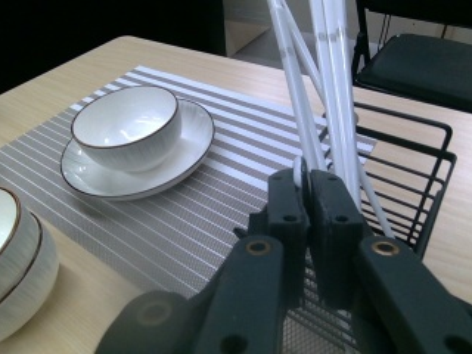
Scanning this image left to right, as in English, would you reach the saucer near (112, 185) before or after the centre? -> before
To hold on to the saucer near (112, 185) for as long as possible while panning, which way should the camera go, right or left? -> left
